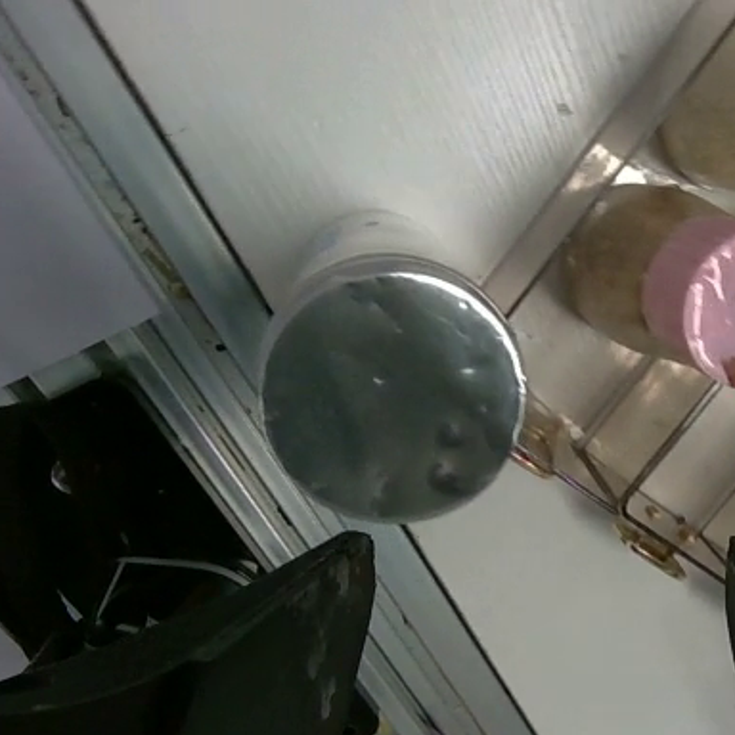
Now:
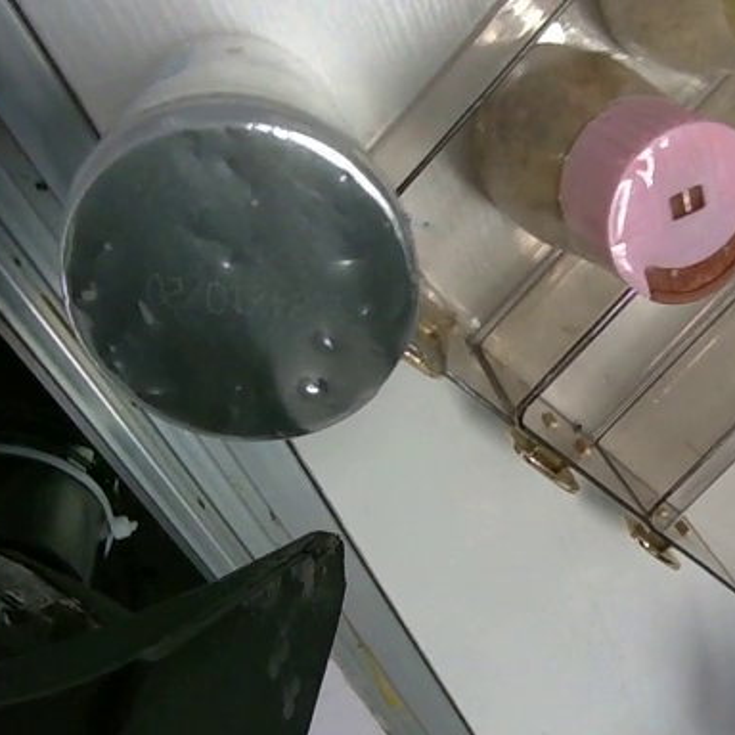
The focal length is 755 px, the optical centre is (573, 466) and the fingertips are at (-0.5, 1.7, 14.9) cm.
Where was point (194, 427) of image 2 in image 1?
[348, 513]
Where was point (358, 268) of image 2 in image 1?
[478, 375]
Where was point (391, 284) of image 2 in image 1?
[503, 386]
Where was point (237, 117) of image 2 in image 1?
[382, 269]
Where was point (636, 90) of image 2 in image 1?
[700, 212]
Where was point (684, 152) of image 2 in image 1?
out of view
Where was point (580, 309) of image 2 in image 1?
[672, 407]
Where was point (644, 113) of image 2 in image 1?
[707, 230]
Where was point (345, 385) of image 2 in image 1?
[468, 472]
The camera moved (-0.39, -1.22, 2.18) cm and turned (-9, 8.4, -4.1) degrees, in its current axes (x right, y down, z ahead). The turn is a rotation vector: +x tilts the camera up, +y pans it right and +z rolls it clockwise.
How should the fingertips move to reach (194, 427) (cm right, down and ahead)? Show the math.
In image 1: (348, 513)
Lens distortion: small
Corrected for the turn = (348, 513) rotated by (9, -8.4, 4.1) degrees = (221, 372)
Shift in y = 372 - 427 = -55 px
Pixels from centre = 372 - 466 = -94 px
Depth = (focal length * move down - pixels from centre * move ahead) / shift = (755 * (-1.22) - (-94) * 2.18) / (-55) = (-921.1 - (-204.92)) / (-55) = -716.18 / (-55) = 13.0 cm
Right of the camera = (x - centre x) * depth / focal length = (194 - 573) * 13.0 / 755 = -6.5 cm
Down from the camera = (y - centre y) * depth / focal length = (427 - 466) * 13.0 / 755 = -0.7 cm
Offset = (right, down, depth) - fingertips = (-6.5, -0.7, 13.0) - (-0.5, 1.7, 14.9) = (-6.0, -2.4, -1.9) cm
If I closed now, would that point be between the fingertips? no
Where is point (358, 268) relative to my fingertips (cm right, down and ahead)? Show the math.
In image 1: (478, 375)
Lens distortion: small
Corrected for the turn = (478, 375) rotated by (9, -8.4, 4.1) degrees = (369, 235)
Shift in y = 235 - 268 = -33 px
Pixels from centre = 235 - 466 = -231 px
Depth = (focal length * move down - pixels from centre * move ahead) / shift = (755 * (-1.22) - (-231) * 2.18) / (-33) = (-921.1 - (-503.58)) / (-33) = -417.52 / (-33) = 12.7 cm
Right of the camera = (x - centre x) * depth / focal length = (358 - 573) * 12.7 / 755 = -3.6 cm
Down from the camera = (y - centre y) * depth / focal length = (268 - 466) * 12.7 / 755 = -3.3 cm
Offset = (right, down, depth) - fingertips = (-3.6, -3.3, 12.7) - (-0.5, 1.7, 14.9) = (-3.1, -5.0, -2.2) cm
If I closed now, would that point be between the fingertips? no
